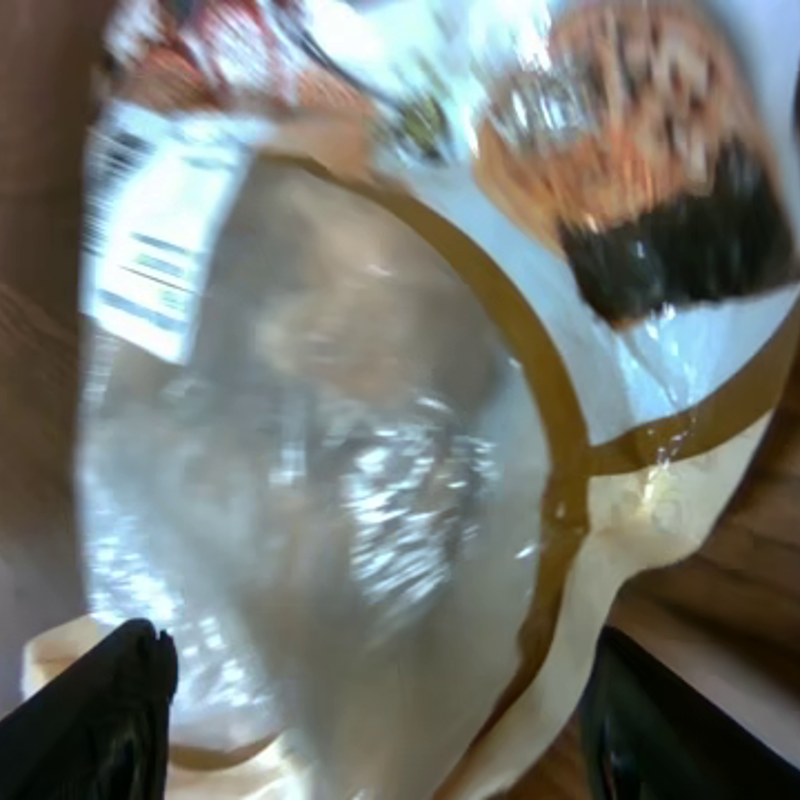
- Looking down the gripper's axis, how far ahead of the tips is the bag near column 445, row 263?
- 1.7 in ahead.
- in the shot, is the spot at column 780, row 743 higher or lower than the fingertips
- In the shot, the spot at column 780, row 743 appears lower than the fingertips.
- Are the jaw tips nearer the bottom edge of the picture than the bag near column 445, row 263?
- Yes.
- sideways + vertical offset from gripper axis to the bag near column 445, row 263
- Go 0.3 in right and 1.7 in up.
